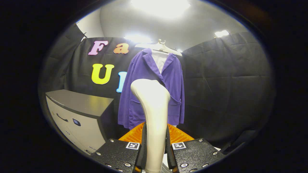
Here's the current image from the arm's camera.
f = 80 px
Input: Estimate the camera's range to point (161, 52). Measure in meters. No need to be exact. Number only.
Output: 0.51
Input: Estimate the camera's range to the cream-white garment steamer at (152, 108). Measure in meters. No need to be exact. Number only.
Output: 0.13
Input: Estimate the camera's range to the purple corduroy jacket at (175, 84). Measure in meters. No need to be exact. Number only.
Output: 0.51
